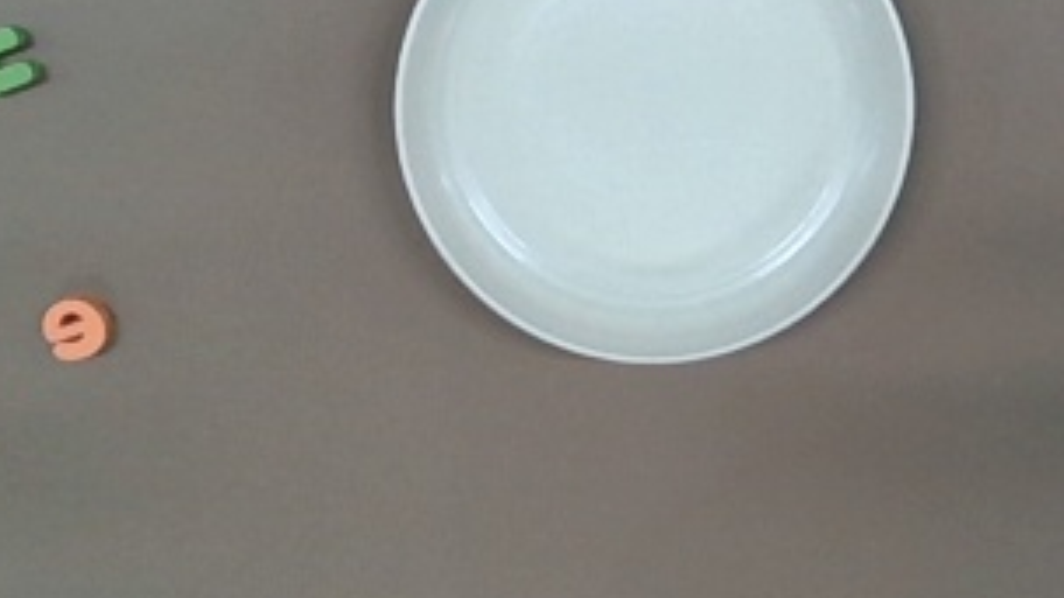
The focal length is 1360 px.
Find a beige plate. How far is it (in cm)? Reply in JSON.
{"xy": [652, 110], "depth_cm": 53.8}
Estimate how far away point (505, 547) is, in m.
0.579
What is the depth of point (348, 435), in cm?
57.0
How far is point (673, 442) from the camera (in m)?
0.570
